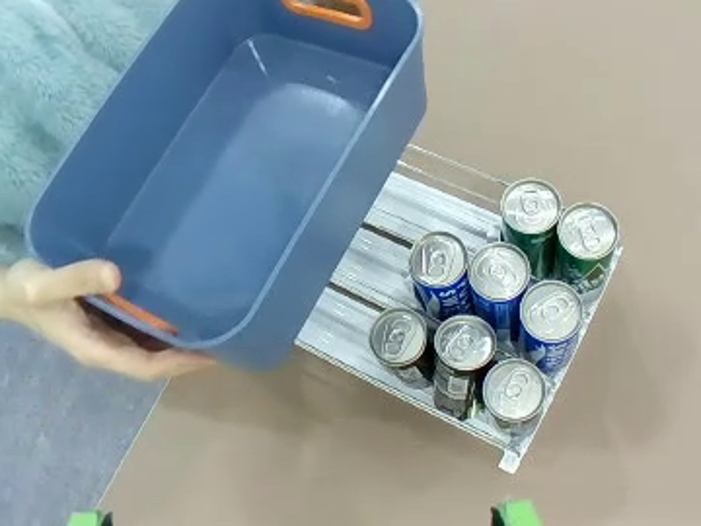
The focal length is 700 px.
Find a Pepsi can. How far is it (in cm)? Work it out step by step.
Position in the image: (439, 256)
Opposite edges: (412, 279), (466, 273)
Span in pixels = sqrt((466 - 412)^2 + (279 - 273)^2) = 54 px
Physical span: about 4.6 cm
Depth = focal length * physical span / span in pixels = 700 * 4.6 / 54 = 59.6 cm
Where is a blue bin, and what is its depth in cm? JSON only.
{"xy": [226, 174], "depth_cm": 56.1}
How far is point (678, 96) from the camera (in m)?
0.703
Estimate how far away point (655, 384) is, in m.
0.628
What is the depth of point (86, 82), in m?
0.630
